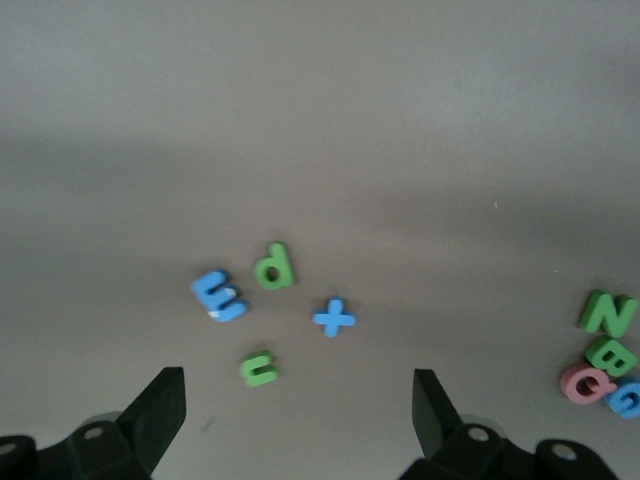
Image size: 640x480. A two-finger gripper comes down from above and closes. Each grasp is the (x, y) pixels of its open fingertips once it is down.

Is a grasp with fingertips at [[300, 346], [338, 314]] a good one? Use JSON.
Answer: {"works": false, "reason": "finger_hits_object"}

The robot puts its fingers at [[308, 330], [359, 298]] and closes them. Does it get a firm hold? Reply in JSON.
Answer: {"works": true}

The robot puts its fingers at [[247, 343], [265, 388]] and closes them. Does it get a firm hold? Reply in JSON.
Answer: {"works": true}

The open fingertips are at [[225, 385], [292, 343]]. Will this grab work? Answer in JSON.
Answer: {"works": true}

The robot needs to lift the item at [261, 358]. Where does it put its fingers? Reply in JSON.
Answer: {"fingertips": [[232, 373], [286, 357]]}

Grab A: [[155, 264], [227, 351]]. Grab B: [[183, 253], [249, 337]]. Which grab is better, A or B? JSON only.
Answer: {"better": "B", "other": "misses"}

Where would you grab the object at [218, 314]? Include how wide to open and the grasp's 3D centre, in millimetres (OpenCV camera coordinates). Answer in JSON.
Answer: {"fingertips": [[195, 309], [247, 279]], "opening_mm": 45, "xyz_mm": [-74, 36, 280]}

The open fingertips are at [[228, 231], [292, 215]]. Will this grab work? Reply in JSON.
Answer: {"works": false, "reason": "misses"}

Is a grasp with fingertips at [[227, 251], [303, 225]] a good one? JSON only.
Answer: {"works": false, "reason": "slips"}

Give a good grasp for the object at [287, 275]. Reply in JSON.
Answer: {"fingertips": [[242, 272], [304, 257]]}

